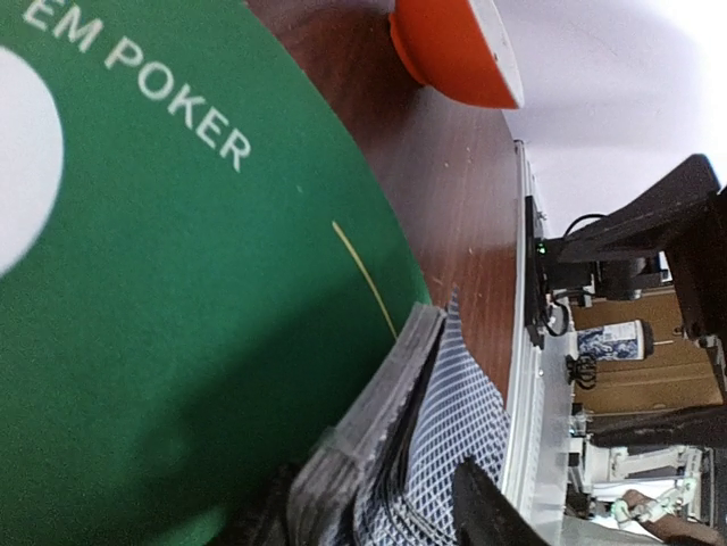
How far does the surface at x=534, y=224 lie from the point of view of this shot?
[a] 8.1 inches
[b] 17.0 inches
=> [b]
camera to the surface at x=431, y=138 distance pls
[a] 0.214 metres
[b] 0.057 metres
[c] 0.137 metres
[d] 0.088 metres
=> [a]
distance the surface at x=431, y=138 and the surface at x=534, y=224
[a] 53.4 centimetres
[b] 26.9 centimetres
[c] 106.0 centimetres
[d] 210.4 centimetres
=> [b]
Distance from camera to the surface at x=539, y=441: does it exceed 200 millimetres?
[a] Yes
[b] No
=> [a]
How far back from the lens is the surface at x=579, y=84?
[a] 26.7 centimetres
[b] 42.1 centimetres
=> [b]
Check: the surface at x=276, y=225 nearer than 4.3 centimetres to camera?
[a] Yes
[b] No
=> [b]
